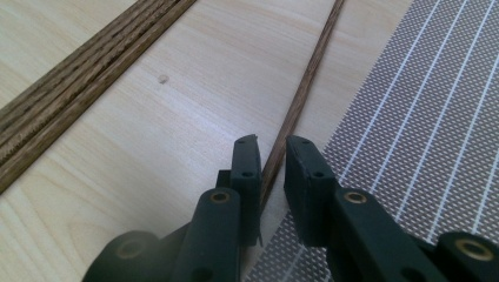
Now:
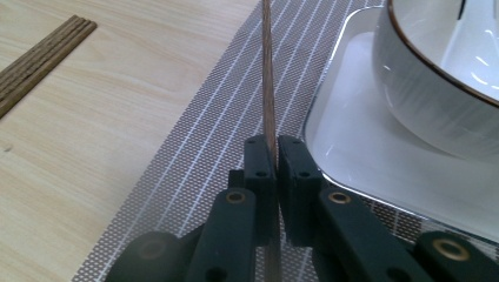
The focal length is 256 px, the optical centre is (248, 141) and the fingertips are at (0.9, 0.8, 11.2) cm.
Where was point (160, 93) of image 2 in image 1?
[339, 37]
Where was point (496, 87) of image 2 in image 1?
out of view
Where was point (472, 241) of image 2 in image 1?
out of view
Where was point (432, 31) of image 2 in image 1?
out of view
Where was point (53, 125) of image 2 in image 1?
[211, 59]
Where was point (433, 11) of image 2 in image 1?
out of view
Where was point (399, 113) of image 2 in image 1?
out of view
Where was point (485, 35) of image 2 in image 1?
out of view
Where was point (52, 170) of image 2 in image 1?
[218, 111]
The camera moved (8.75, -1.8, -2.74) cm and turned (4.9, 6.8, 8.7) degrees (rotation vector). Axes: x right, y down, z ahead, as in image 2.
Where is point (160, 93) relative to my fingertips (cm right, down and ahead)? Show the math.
Same point in image 1: (339, 37)
Lens distortion: small
With the camera's turn undone = (339, 37) rotated by (-4.9, -6.8, -8.7) degrees = (290, 55)
Parallax in x = 290 - 160 = 130 px
Pixels from centre = 290 - 248 = 42 px
Depth = (focal length * move right - pixels from centre * move ahead) / parallax = (256 * 8.75 - 42 * (-2.74)) / 130 = (2240 - (-115.08)) / 130 = 2355.08 / 130 = 18.1 cm
Right of the camera = (x - centre x) * depth / focal length = (160 - 248) * 18.1 / 256 = -6.2 cm
Down from the camera = (y - centre y) * depth / focal length = (93 - 141) * 18.1 / 256 = -3.4 cm
Offset = (right, down, depth) - fingertips = (-6.2, -3.4, 18.1) - (0.9, 0.8, 11.2) = (-7.1, -4.2, 6.9) cm
Would the fingertips close on that exact spot? no
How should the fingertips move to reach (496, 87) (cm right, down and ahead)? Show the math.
Same point in image 1: out of view, so can't triangulate
Depth by eye ~ 13.7 cm
Right of the camera = (x - centre x) * depth / focal length = (496 - 248) * 13.7 / 256 = 13.3 cm
Down from the camera = (y - centre y) * depth / focal length = (87 - 141) * 13.7 / 256 = -2.9 cm
Offset = (right, down, depth) - fingertips = (13.3, -2.9, 13.7) - (0.9, 0.8, 11.2) = (12.4, -3.7, 2.5) cm
Would the fingertips close on that exact spot? no
